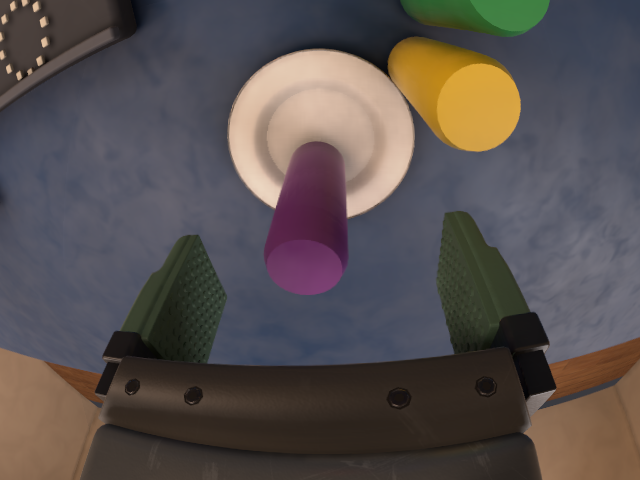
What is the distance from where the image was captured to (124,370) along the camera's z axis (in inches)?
2.68

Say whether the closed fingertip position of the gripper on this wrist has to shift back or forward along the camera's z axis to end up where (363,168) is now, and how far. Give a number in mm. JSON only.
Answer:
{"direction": "forward", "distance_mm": 65}

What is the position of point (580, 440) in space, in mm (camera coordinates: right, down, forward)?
(2486, 1914, 1990)

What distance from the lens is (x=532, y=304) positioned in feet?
0.913

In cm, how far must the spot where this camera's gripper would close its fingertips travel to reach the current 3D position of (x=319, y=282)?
0.9

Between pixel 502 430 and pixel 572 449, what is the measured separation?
357.7cm

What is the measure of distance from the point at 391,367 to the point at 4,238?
0.440 m

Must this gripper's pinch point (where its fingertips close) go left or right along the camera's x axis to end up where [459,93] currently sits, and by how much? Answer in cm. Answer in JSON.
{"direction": "right", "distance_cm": 4.1}

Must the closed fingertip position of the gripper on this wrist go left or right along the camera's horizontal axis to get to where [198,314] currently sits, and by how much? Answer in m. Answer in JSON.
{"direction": "left", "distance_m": 0.048}

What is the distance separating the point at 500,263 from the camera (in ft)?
0.288

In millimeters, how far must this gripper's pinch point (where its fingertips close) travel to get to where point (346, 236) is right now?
14

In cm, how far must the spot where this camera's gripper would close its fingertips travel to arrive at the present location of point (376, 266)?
13.0

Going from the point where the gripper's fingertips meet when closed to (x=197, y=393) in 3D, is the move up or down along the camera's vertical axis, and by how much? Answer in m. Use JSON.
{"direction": "down", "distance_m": 0.025}

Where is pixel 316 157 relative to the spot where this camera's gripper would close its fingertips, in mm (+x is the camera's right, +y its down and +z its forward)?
(-3, -51, 35)

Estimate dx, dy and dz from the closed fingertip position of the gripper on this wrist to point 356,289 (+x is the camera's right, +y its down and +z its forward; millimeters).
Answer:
(30, 33, 139)

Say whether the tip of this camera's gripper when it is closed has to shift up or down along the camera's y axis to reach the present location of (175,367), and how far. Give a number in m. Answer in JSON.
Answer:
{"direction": "down", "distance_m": 0.022}

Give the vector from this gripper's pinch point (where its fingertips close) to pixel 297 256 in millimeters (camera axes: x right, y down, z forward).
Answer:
(-9, -2, -10)

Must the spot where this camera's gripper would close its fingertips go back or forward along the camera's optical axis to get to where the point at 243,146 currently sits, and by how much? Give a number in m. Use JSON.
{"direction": "forward", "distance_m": 0.054}

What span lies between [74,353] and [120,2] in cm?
52.6

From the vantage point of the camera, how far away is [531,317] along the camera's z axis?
7.0cm
